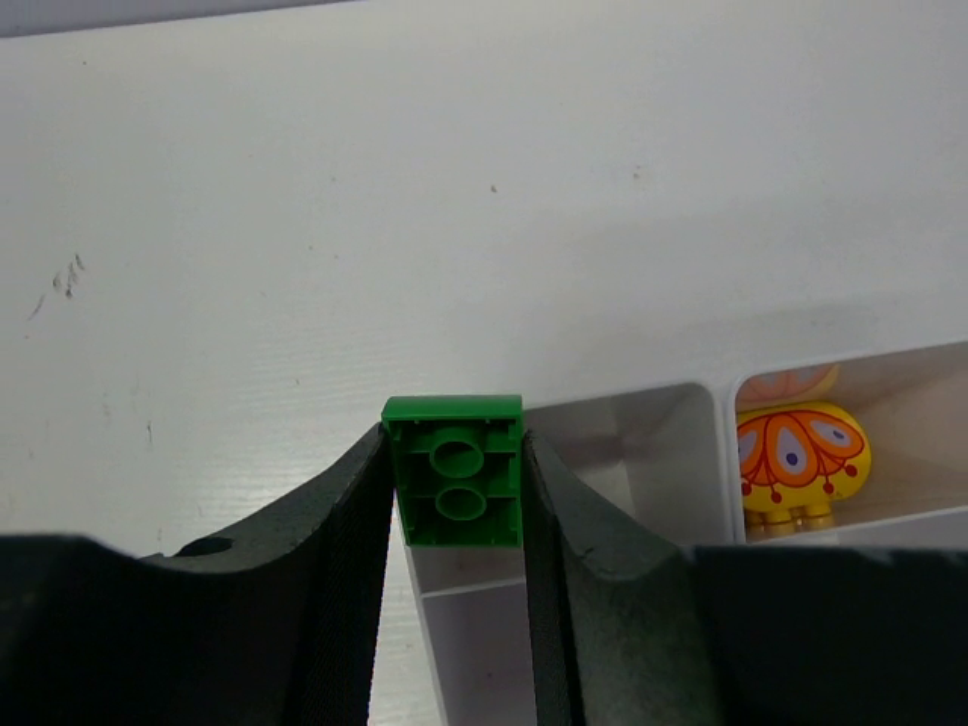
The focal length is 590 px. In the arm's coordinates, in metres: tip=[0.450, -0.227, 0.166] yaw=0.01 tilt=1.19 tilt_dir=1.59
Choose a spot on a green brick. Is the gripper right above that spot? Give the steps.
Green brick: at (456, 477)
Spot straight below the gripper: (458, 437)
Offset right in the picture ≈ 0.000 m
Offset up in the picture ≈ -0.010 m
Picture right, in the arm's axes = (cos(yaw), sin(yaw)) = (cos(0.01), sin(0.01)) = (1.000, 0.010)
Picture up, in the arm's axes = (-sin(yaw), cos(yaw)) = (-0.010, 1.000)
Move = offset right × picture right + offset up × picture up = 0.000 × (1.000, 0.010) + (-0.010) × (-0.010, 1.000) = (0.000, -0.010) m
Goal = tip + move = (0.450, -0.227) + (0.000, -0.010) = (0.450, -0.237) m
Length of the move = √(0.000² + (-0.010)²) = 0.010 m
Lined up (within 0.02 m)? 0.010 < 0.02, so yes
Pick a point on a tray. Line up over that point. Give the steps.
Tray: at (710, 456)
Spot straight below the gripper: (458, 437)
Offset right in the picture ≈ 0.073 m
Offset up in the picture ≈ 0.001 m
Picture right, in the arm's axes = (cos(yaw), sin(yaw)) = (cos(0.01), sin(0.01)) = (1.000, 0.010)
Picture up, in the arm's axes = (-sin(yaw), cos(yaw)) = (-0.010, 1.000)
Move = offset right × picture right + offset up × picture up = 0.073 × (1.000, 0.010) + 0.001 × (-0.010, 1.000) = (0.073, 0.002) m
Goal = tip + move = (0.450, -0.227) + (0.073, 0.002) = (0.523, -0.225) m
Length of the move = √(0.073² + 0.002²) = 0.073 m
Lined up before the move (within 0.02 m)? 0.073 ≥ 0.02, so no
